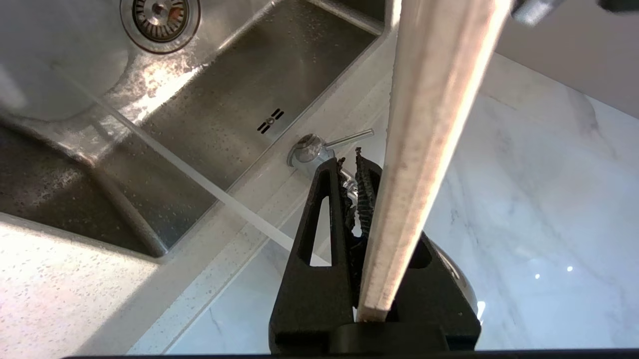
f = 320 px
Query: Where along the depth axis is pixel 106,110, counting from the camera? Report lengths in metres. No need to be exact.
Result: 0.46 m.
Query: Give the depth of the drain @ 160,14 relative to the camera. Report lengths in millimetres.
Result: 436 mm.
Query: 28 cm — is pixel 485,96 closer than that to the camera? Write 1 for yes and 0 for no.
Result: 0
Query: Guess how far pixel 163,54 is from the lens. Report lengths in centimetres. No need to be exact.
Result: 48 cm.
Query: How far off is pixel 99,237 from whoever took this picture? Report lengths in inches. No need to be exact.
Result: 14 in.
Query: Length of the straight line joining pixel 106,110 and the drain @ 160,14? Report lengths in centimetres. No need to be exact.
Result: 16 cm.
